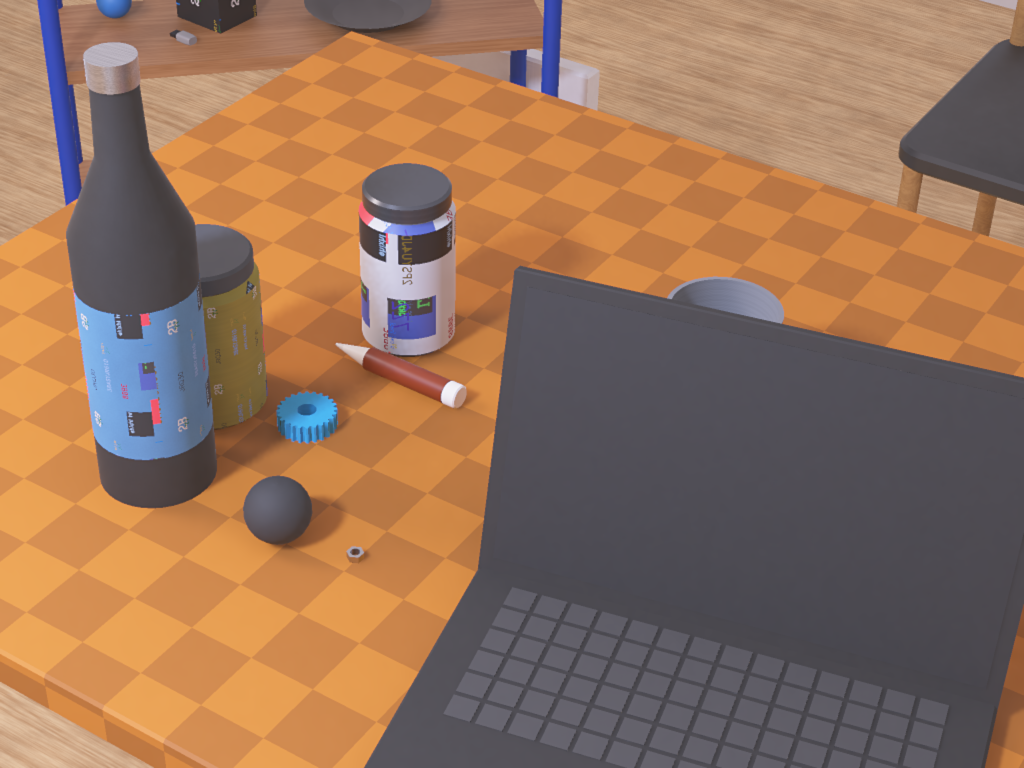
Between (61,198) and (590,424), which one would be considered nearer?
(590,424)

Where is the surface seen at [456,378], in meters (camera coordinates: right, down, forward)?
(-0.039, -0.004, 1.320)

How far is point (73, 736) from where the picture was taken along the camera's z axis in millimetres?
2257

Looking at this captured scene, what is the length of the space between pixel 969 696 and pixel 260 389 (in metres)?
0.505

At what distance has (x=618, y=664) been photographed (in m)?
1.081

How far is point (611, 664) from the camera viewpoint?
108.2 cm

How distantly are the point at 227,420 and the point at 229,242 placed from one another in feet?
0.397

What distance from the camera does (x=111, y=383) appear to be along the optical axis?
114.5 cm

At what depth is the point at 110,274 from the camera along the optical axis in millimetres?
1095

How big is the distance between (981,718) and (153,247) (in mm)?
544

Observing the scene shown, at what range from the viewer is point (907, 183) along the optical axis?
254.3 centimetres

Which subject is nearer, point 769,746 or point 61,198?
point 769,746

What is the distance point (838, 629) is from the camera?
3.543ft

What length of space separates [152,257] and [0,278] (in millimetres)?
359

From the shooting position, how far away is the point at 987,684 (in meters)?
1.061

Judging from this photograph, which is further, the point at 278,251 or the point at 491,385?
the point at 278,251

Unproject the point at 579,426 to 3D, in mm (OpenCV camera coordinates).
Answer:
(39, 25, 1093)

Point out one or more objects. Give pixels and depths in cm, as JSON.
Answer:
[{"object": "bottle", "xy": [139, 303], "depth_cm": 110.8}, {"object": "marker", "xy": [407, 375], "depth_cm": 129.8}]
